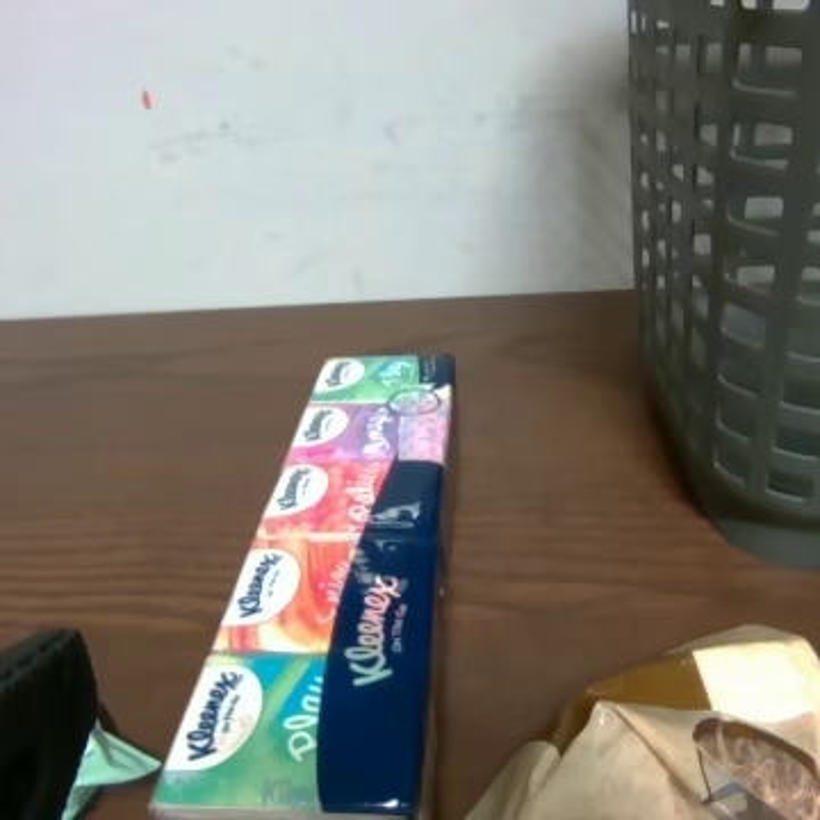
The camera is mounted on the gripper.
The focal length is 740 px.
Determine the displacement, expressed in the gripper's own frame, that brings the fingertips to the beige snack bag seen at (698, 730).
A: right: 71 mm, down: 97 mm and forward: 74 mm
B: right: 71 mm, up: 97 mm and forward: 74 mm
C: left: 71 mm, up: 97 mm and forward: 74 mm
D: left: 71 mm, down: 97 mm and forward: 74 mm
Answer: A: right: 71 mm, down: 97 mm and forward: 74 mm
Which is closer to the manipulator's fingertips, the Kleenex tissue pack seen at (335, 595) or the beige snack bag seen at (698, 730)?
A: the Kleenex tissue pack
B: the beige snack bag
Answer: B: the beige snack bag
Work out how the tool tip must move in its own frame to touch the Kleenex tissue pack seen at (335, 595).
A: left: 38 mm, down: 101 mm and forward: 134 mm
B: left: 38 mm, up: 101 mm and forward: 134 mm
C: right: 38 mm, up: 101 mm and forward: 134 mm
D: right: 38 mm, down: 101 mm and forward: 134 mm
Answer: A: left: 38 mm, down: 101 mm and forward: 134 mm
